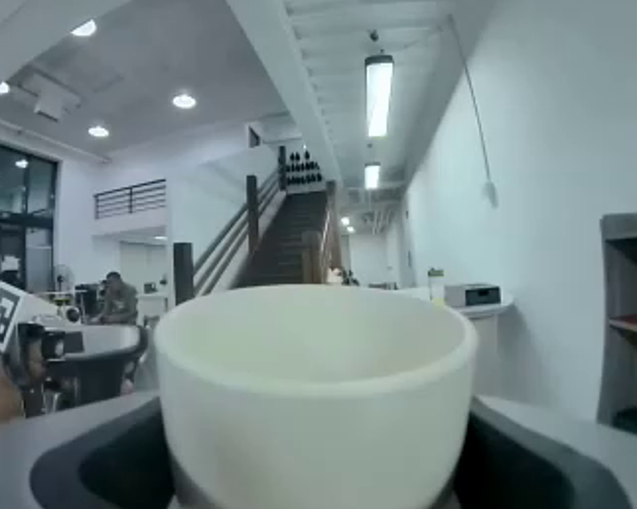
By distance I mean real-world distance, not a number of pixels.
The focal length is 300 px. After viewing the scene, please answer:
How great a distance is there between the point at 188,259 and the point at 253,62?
4.649 meters

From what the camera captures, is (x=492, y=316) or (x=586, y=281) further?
(x=492, y=316)

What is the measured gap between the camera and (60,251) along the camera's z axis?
6.329m

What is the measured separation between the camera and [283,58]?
1.746m

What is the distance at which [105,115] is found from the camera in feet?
20.529

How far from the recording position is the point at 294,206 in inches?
234.66

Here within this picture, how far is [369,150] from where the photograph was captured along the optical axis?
13.411ft

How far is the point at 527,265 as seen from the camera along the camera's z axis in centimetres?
123.8

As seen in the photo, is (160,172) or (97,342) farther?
(160,172)

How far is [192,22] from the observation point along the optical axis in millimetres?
4142

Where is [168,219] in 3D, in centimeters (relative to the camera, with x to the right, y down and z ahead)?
(-153.4, -35.3, 284.5)

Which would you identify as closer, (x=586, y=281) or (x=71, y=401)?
(x=71, y=401)

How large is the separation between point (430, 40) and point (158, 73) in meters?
5.876

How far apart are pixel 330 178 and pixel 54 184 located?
25.538 ft

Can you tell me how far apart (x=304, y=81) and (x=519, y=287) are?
2.027 metres

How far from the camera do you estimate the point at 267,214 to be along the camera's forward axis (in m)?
5.700

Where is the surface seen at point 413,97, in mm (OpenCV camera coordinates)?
(941, -1555, 2683)
